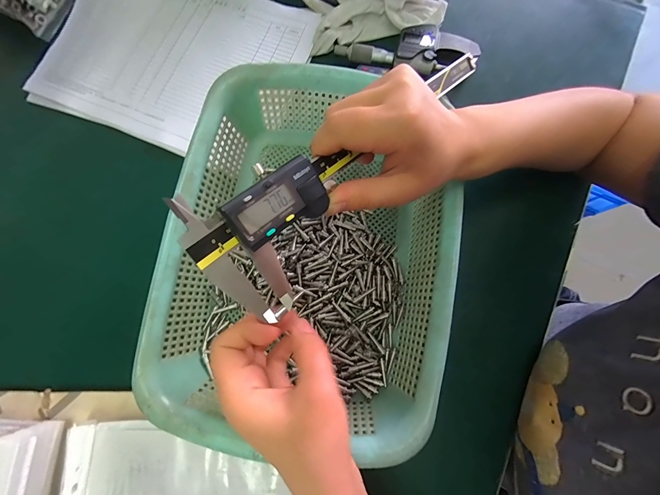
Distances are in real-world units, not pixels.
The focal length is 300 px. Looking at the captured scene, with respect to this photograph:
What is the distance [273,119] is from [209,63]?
0.131 metres

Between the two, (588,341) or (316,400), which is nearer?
(316,400)

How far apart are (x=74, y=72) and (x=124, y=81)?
2.38 inches

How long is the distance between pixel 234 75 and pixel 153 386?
253mm

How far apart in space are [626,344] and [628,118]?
183 mm

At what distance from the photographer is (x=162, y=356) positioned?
23.3cm

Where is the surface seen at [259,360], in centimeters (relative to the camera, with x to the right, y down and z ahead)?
(-5.1, 8.1, 21.5)

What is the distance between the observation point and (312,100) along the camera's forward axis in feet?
0.896

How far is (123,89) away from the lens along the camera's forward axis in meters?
0.345

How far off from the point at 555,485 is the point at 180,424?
260 millimetres

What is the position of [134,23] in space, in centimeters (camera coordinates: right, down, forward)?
(-23.4, -26.9, 35.8)

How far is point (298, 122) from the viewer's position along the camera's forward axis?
30.2cm

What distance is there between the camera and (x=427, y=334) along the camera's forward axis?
9.10 inches

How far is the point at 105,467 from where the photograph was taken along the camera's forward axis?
249mm

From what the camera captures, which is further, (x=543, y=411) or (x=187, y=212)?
(x=543, y=411)

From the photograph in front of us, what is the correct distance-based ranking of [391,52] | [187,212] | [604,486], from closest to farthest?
[187,212] → [604,486] → [391,52]

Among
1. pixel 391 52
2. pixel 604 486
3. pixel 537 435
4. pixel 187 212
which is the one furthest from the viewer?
pixel 391 52

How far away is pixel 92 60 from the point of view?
35.2cm

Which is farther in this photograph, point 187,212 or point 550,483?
point 550,483

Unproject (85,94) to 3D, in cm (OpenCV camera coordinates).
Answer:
(-28.0, -17.5, 34.2)

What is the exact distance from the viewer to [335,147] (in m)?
0.175

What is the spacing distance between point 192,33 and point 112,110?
0.427 feet

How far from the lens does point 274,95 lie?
0.878ft
